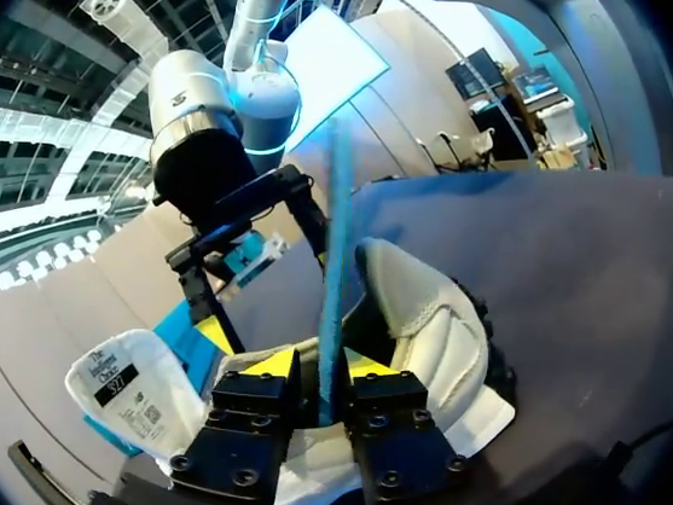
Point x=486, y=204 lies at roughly 0.3m from the camera.
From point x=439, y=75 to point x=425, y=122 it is 0.5m.
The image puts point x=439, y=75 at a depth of 1.8m.
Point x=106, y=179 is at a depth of 4.3m.
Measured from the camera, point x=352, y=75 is 1.4m away.
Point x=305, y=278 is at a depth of 0.5m.
